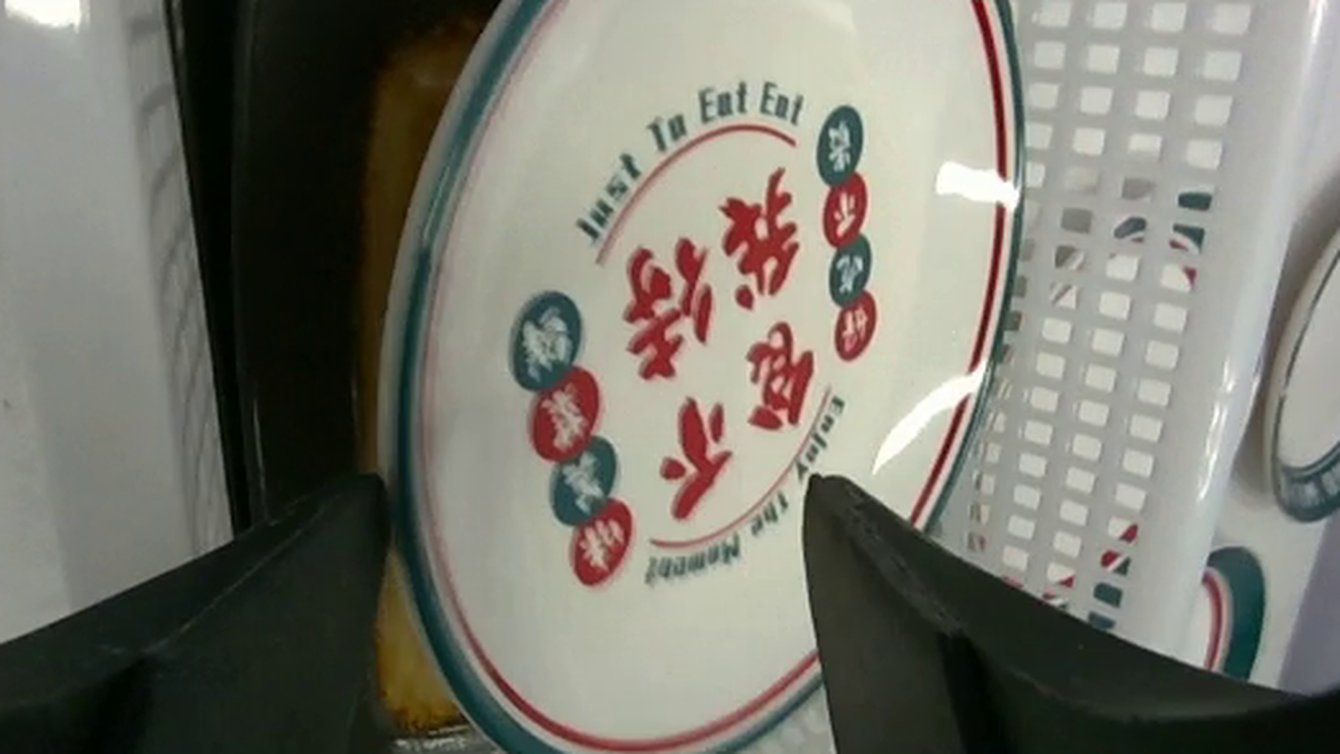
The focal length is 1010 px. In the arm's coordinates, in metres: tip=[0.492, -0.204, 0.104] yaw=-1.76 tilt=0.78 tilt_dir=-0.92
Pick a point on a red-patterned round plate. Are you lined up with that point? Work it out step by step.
Red-patterned round plate: pixel (804, 185)
Where the gripper would land, going straight down: (368, 343)
Offset right in the image ≈ 0.079 m
Offset up in the image ≈ 0.033 m
Image right, in the arm's axes = (cos(yaw), sin(yaw)) = (cos(-1.76), sin(-1.76)) = (-0.188, -0.982)
Image up, in the arm's axes = (-sin(yaw), cos(yaw)) = (0.982, -0.188)
Move = offset right × image right + offset up × image up = 0.079 × (-0.188, -0.982) + 0.033 × (0.982, -0.188) = (0.018, -0.084) m
Target = tip + move = (0.492, -0.204) + (0.018, -0.084) = (0.510, -0.288) m
Length of the move = √(0.018² + (-0.084)²) = 0.086 m
Lined up (within 0.02 m)? 0.086 ≥ 0.02, so no
